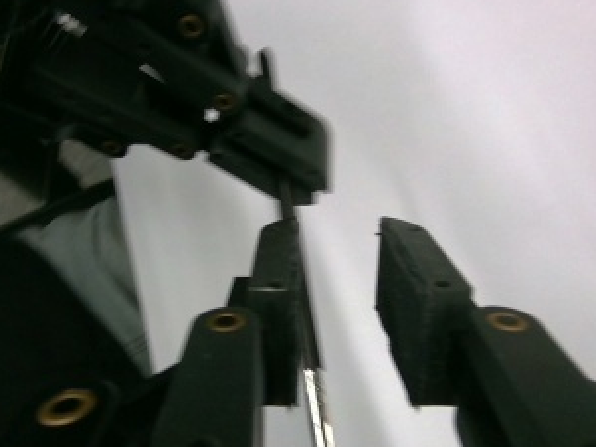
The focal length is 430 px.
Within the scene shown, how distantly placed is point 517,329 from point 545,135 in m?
0.18

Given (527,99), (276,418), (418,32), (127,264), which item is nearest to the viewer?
(276,418)

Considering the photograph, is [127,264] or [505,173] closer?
[505,173]

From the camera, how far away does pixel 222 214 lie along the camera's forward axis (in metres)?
0.23

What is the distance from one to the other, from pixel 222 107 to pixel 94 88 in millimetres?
36

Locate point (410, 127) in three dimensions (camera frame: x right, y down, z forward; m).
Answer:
(0.059, -0.051, 0.226)

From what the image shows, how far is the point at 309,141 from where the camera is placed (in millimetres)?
143

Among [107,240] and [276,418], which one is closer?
[276,418]

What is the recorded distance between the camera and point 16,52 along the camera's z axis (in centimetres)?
10.9

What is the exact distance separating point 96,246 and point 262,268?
1.045ft

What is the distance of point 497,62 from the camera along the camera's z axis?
23.0cm

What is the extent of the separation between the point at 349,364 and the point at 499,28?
0.20 metres

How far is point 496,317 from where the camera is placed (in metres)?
0.07

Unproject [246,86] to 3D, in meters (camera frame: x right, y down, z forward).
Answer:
(-0.015, -0.039, 0.123)

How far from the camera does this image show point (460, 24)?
24.1cm

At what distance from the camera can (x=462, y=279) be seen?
7.6cm

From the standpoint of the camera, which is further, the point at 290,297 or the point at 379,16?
the point at 379,16

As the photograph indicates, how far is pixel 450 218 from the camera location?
208 millimetres

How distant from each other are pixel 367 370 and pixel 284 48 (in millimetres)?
185

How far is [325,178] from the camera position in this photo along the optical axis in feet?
0.47

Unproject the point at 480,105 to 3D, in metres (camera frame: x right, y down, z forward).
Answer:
(0.095, -0.062, 0.224)

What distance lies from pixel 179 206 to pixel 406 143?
12.6 centimetres

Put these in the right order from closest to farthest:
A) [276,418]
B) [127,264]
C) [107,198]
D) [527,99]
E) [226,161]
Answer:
[226,161]
[276,418]
[527,99]
[127,264]
[107,198]
